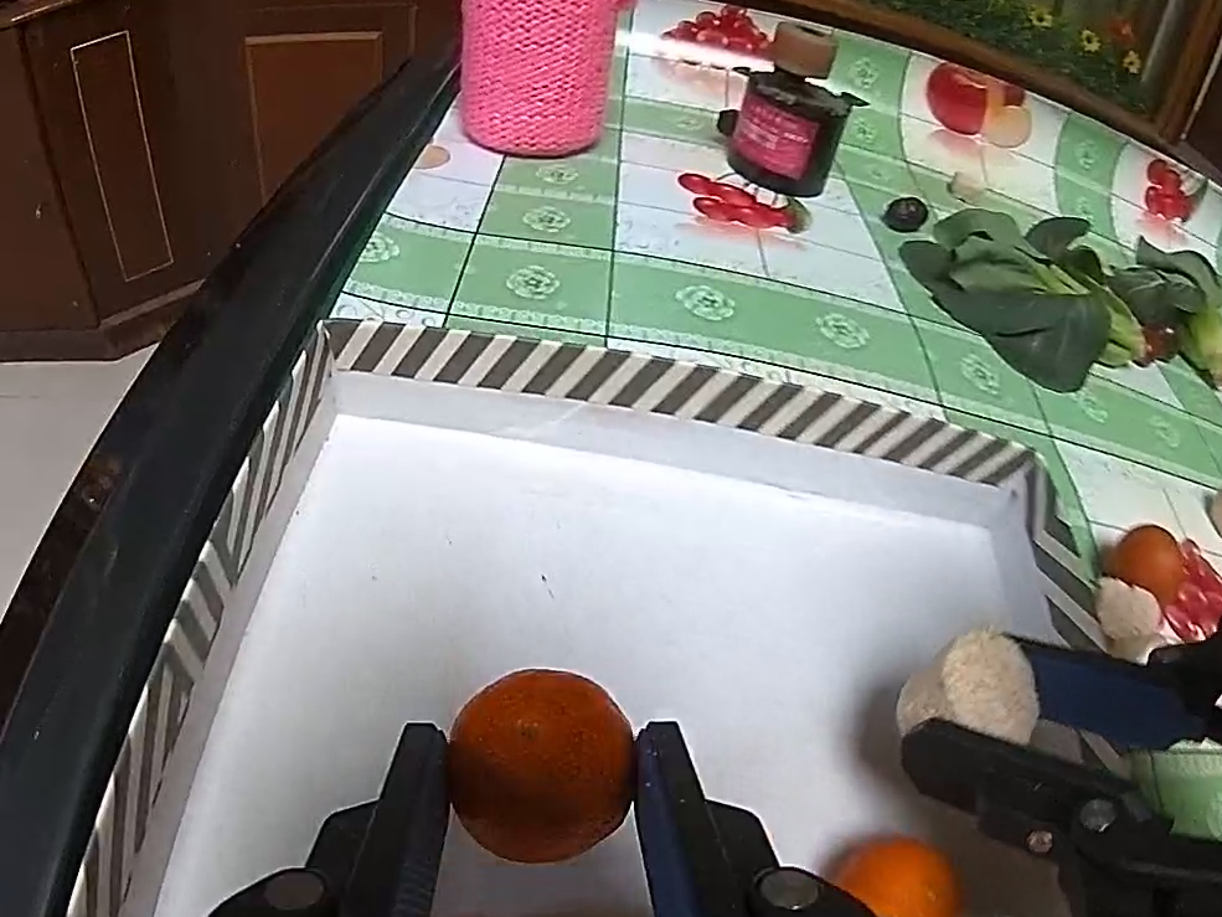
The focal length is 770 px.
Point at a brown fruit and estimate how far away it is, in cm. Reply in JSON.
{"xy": [537, 762], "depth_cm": 11.4}
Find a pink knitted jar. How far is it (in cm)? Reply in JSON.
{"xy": [537, 34], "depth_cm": 29.4}
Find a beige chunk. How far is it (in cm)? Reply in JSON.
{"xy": [979, 684], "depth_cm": 14.2}
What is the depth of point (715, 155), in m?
0.380
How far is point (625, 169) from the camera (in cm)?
35.5
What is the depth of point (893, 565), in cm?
21.4
